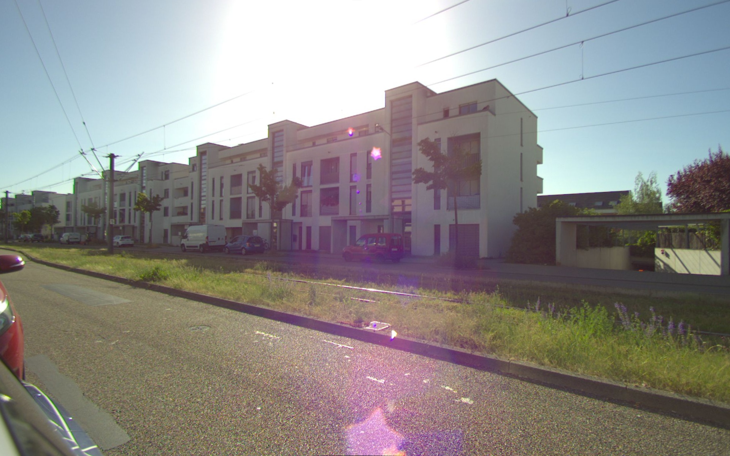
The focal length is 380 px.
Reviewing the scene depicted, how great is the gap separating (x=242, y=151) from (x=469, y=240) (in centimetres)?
3148

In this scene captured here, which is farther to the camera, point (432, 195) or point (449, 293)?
point (432, 195)

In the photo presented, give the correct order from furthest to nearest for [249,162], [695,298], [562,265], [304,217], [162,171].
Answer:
[162,171]
[249,162]
[304,217]
[562,265]
[695,298]

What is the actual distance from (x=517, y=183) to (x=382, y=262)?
606 inches

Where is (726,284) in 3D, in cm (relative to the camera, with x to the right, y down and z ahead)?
(1315, 199, 1357)

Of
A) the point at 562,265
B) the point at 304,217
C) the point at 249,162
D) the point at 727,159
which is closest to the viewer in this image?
the point at 562,265

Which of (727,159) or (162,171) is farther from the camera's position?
(162,171)

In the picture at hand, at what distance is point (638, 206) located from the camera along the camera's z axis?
48.4 metres

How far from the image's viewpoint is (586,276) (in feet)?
51.6

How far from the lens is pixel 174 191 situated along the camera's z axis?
58.8 m

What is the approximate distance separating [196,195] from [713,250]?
5123 centimetres

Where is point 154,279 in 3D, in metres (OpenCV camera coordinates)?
(-5.80, 1.45, 10.72)

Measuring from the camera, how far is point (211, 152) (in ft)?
162

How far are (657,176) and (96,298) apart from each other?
6138cm

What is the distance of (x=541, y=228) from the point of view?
2129 cm

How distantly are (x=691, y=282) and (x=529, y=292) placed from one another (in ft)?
27.1

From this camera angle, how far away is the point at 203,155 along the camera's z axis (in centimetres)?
5111

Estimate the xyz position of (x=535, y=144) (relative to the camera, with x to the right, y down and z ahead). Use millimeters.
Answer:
(16080, -7323, 34579)

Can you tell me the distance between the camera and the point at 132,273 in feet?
39.2

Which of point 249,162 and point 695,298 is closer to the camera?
point 695,298

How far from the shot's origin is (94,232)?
224 feet

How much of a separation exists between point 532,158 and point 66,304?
34486 millimetres

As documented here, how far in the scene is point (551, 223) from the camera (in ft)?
72.2
